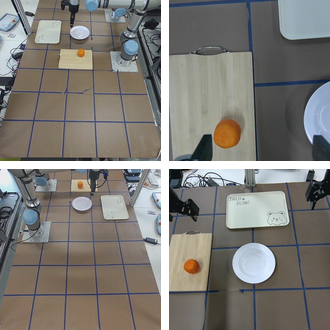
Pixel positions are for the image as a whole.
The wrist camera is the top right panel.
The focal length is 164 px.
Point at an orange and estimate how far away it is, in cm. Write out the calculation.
Position in the image: (227, 133)
Edge pixels: (225, 148), (229, 118)
Size in pixels = sqrt((229 - 225)^2 + (148 - 118)^2) = 30 px
Actual size ≈ 7.5 cm
Distance from the camera = focal length * actual size / size in pixels = 164 * 7.5 / 30 = 41.0 cm
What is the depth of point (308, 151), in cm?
48.3
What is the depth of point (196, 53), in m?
0.467
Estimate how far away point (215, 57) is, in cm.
45.8
